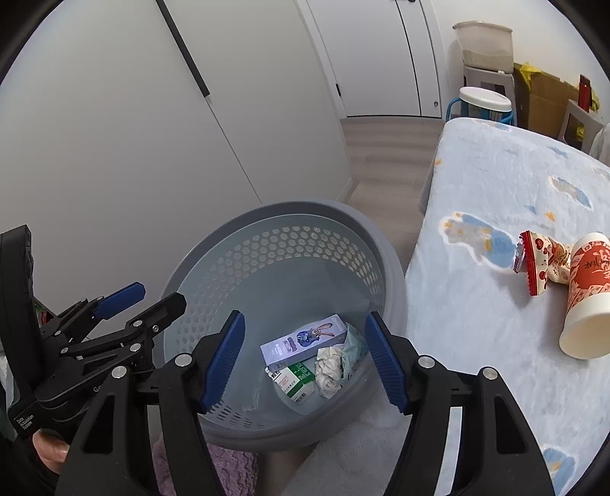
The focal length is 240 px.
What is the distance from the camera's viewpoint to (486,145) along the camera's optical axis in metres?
0.261

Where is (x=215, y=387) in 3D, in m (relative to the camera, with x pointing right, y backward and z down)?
(-0.033, -0.071, 0.048)

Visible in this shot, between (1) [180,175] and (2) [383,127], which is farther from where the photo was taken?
(2) [383,127]

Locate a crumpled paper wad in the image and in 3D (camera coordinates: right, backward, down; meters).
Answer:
(330, 366), at (0.037, -0.319, 0.164)

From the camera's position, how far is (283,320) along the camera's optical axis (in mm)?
409

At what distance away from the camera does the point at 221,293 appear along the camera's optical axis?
320 millimetres

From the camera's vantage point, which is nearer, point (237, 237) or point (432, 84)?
point (237, 237)

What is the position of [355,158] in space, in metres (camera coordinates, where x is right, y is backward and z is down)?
(0.283, -1.221, -0.545)

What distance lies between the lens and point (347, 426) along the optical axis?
122mm

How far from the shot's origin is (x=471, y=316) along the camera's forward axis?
0.139 meters

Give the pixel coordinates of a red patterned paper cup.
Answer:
(587, 301)

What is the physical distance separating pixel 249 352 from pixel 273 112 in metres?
0.582

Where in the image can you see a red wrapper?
(538,261)

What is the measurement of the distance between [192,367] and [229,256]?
25.2 centimetres

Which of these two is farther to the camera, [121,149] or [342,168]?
[342,168]

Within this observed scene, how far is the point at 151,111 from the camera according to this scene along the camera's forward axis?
30.0 centimetres

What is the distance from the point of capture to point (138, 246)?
0.357 m

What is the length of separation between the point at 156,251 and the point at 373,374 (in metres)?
0.432

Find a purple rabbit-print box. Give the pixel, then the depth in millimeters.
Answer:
[303, 342], 378 millimeters

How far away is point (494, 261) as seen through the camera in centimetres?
15.6

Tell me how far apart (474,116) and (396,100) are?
828mm

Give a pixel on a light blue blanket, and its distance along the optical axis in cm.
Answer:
(495, 183), 21.0 cm

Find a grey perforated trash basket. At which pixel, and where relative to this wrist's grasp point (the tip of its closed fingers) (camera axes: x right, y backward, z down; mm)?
(289, 212), offset (-20, -152, -88)
